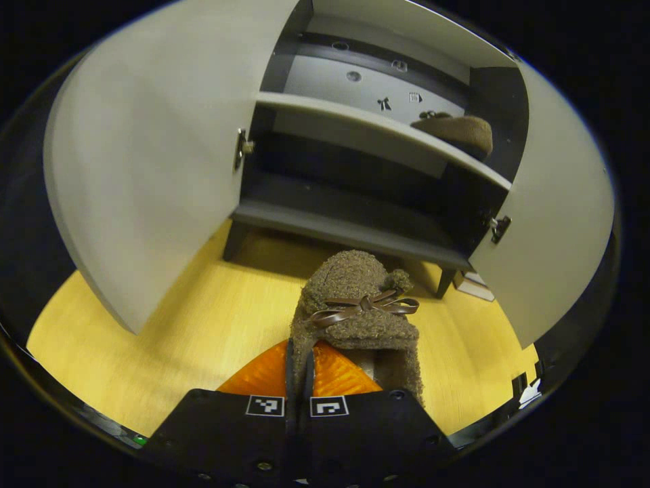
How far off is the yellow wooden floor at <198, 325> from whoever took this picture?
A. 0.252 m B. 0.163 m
A

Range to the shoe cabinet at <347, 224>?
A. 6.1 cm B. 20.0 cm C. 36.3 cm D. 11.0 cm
C

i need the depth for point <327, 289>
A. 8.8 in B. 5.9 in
B

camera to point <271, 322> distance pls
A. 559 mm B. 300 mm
B

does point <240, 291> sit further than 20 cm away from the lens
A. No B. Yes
B

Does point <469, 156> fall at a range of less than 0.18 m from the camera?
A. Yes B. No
B

